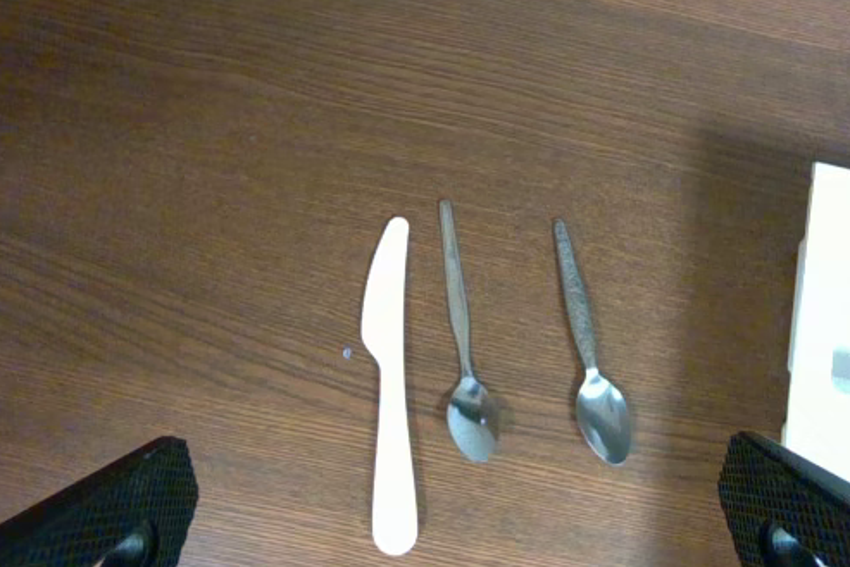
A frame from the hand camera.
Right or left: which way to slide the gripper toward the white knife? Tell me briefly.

Confirmed: left.

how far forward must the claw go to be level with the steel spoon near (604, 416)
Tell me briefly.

Still 16.2 cm.

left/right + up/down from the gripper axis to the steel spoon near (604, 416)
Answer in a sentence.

It's 7.6 cm to the right and 12.9 cm down.

